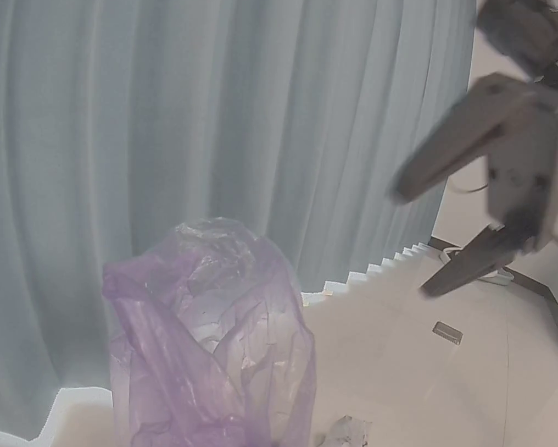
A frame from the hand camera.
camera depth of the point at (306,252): 914 millimeters
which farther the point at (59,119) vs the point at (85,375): The point at (85,375)
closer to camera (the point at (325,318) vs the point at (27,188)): The point at (27,188)
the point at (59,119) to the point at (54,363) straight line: 434 millimeters
